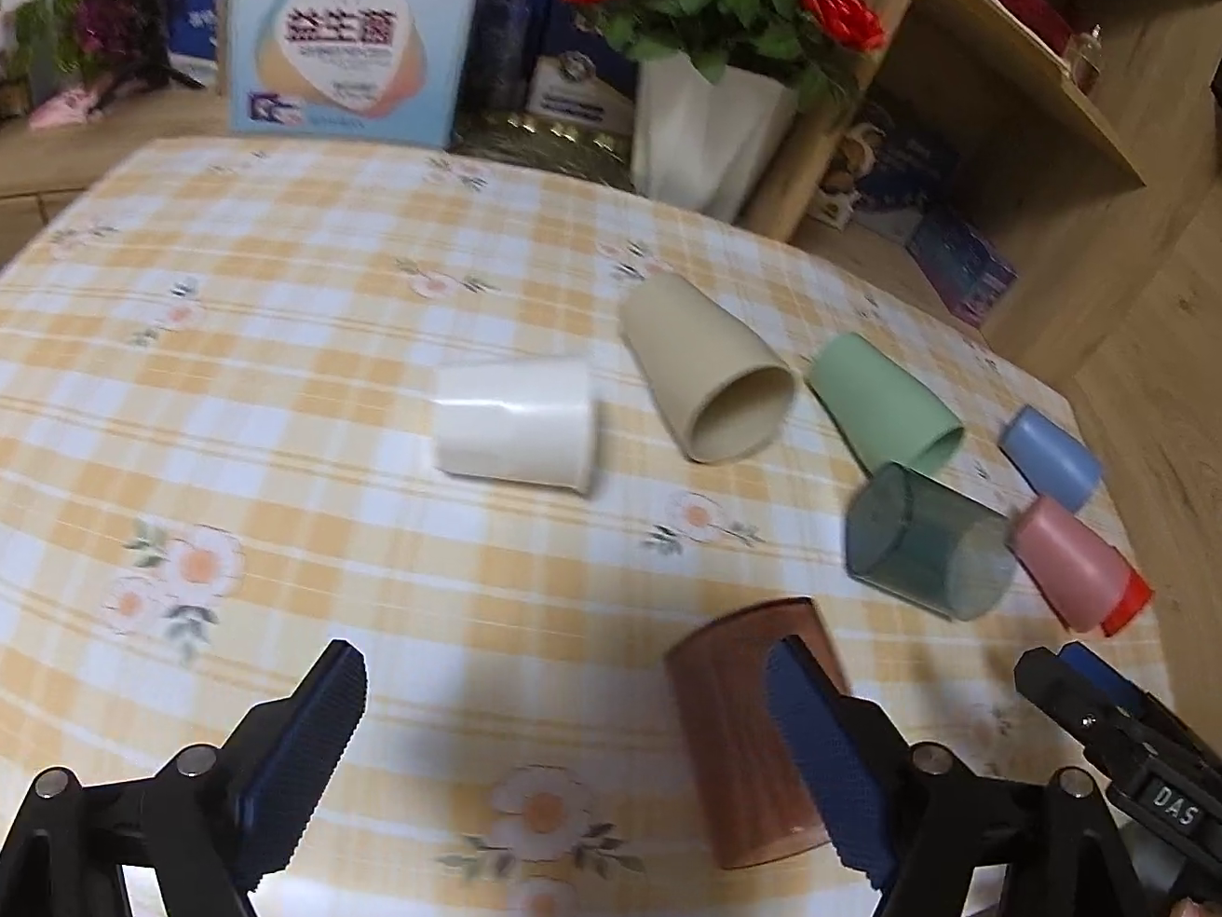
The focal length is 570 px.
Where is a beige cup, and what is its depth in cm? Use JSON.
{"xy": [707, 371], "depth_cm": 27.2}
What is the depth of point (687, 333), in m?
0.292
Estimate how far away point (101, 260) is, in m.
0.298
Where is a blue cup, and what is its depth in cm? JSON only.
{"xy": [1052, 445], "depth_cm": 38.7}
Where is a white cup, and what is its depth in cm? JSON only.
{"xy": [516, 422], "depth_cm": 23.5}
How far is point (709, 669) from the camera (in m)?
0.196
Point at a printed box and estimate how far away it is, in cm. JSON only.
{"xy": [353, 45], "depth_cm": 43.6}
